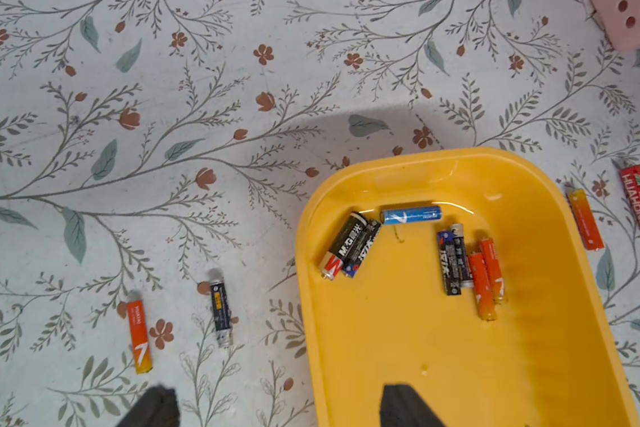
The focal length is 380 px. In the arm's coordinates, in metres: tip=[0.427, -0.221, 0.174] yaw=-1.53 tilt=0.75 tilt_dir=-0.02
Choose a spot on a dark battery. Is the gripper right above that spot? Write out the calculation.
Dark battery: pixel (222, 315)
Spot straight below the gripper: (277, 341)
Error right in the picture ≈ -0.036 m
Error up in the picture ≈ 0.016 m
Picture right, in the arm's axes = (cos(yaw), sin(yaw)) = (cos(-1.53), sin(-1.53)) = (0.041, -0.999)
Picture up, in the arm's axes = (-sin(yaw), cos(yaw)) = (0.999, 0.041)
Move = error right × picture right + error up × picture up = -0.036 × (0.041, -0.999) + 0.016 × (0.999, 0.041) = (0.015, 0.037) m
New position = tip + move = (0.427, -0.221) + (0.015, 0.037) = (0.442, -0.184) m
Distance to move = √(0.015² + 0.037²) = 0.040 m
Lined up (within 0.02 m)? 0.040 ≥ 0.02, so no
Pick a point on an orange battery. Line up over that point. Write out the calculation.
Orange battery: pixel (136, 313)
Spot straight below the gripper: (277, 341)
Error right in the picture ≈ -0.092 m
Error up in the picture ≈ 0.019 m
Picture right, in the arm's axes = (cos(yaw), sin(yaw)) = (cos(-1.53), sin(-1.53)) = (0.041, -0.999)
Picture up, in the arm's axes = (-sin(yaw), cos(yaw)) = (0.999, 0.041)
Move = error right × picture right + error up × picture up = -0.092 × (0.041, -0.999) + 0.019 × (0.999, 0.041) = (0.015, 0.093) m
New position = tip + move = (0.427, -0.221) + (0.015, 0.093) = (0.442, -0.128) m
Distance to move = √(0.015² + 0.093²) = 0.094 m
Already lined up (within 0.02 m)? 0.094 ≥ 0.02, so no
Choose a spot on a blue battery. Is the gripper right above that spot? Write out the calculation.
Blue battery: pixel (395, 216)
Spot straight below the gripper: (277, 341)
Error right in the picture ≈ 0.083 m
Error up in the picture ≈ 0.078 m
Picture right, in the arm's axes = (cos(yaw), sin(yaw)) = (cos(-1.53), sin(-1.53)) = (0.041, -0.999)
Picture up, in the arm's axes = (-sin(yaw), cos(yaw)) = (0.999, 0.041)
Move = error right × picture right + error up × picture up = 0.083 × (0.041, -0.999) + 0.078 × (0.999, 0.041) = (0.081, -0.080) m
New position = tip + move = (0.427, -0.221) + (0.081, -0.080) = (0.508, -0.301) m
Distance to move = √(0.081² + (-0.080)²) = 0.114 m
Lined up (within 0.02 m)? 0.114 ≥ 0.02, so no
